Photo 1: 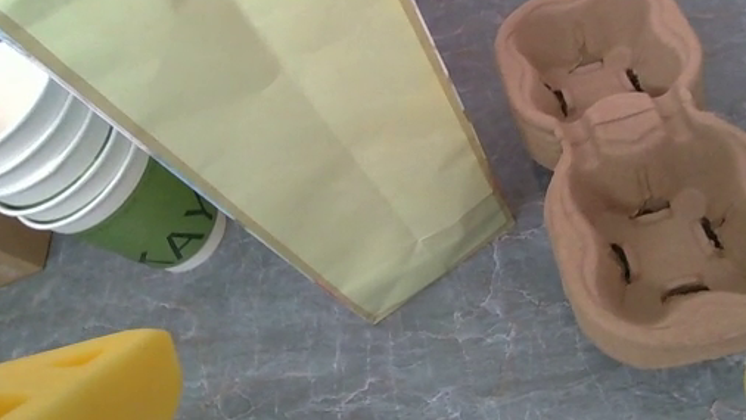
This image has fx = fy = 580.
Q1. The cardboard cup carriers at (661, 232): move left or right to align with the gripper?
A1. left

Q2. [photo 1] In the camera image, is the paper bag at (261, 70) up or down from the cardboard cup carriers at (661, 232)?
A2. up

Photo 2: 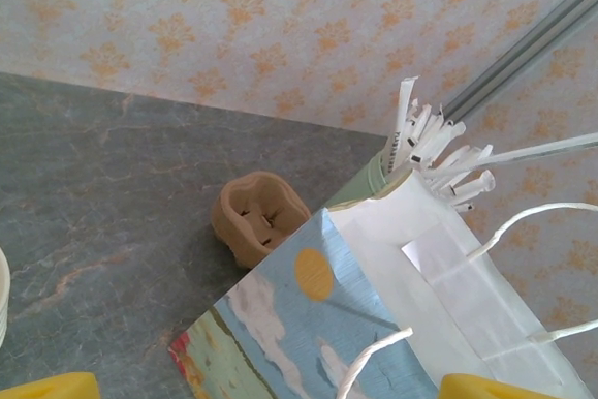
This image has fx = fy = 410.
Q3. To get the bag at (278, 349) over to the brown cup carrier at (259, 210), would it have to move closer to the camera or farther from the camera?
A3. farther

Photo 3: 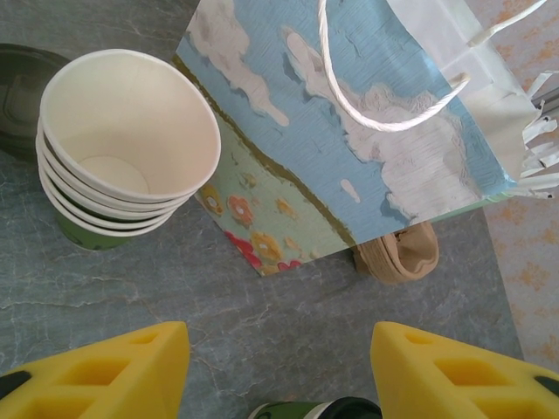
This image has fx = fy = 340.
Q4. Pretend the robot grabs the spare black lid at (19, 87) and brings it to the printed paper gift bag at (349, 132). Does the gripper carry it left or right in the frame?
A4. right

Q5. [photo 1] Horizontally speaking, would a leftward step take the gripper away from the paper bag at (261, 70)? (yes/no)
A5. no

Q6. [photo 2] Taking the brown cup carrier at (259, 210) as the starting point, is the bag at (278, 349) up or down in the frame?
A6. down

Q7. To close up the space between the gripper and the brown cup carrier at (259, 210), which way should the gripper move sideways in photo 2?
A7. left

